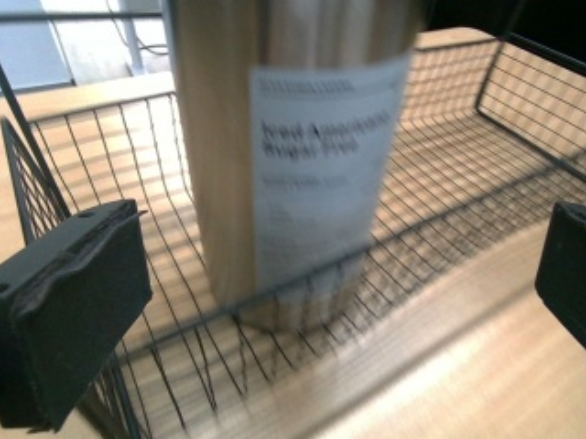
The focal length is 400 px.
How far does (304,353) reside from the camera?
19.8 cm

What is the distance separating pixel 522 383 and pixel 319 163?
15.5cm

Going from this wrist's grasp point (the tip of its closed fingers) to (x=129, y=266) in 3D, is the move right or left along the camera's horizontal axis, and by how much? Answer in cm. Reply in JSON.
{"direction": "left", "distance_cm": 4.9}

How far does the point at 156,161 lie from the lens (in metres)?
0.31

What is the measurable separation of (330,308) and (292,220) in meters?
0.07

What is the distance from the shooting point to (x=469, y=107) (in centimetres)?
39.1

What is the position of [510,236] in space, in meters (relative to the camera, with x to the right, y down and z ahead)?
(0.148, 0.012, 0.261)

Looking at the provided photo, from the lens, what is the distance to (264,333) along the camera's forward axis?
0.674ft

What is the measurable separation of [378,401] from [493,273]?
4.48 inches

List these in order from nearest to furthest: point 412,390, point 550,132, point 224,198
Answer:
point 224,198 → point 412,390 → point 550,132

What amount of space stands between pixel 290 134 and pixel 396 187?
0.616 ft

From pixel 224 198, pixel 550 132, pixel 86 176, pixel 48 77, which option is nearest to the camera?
pixel 224 198

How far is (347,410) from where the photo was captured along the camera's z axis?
7.03 inches

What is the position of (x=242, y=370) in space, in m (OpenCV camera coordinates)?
(-0.024, 0.072, 0.191)

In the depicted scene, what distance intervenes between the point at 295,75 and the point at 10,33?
1.80 meters

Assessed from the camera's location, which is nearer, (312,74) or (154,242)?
(312,74)

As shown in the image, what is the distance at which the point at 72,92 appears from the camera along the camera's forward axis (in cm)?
38.3

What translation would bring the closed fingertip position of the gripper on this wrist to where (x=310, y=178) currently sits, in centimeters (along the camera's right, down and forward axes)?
(-1.1, -1.6, 2.4)

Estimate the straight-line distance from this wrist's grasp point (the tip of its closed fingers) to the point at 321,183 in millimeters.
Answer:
31

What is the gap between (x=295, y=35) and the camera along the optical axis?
0.10 m

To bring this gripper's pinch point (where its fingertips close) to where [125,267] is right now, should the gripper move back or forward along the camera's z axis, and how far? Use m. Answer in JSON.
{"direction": "back", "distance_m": 0.031}

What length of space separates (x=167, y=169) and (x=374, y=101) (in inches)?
8.35

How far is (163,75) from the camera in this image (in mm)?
416

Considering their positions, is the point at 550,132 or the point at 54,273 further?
the point at 550,132

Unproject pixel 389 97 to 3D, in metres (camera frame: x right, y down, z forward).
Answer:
(0.032, -0.040, 0.129)

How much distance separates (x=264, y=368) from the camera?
0.19m

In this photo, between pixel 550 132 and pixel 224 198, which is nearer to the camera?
pixel 224 198
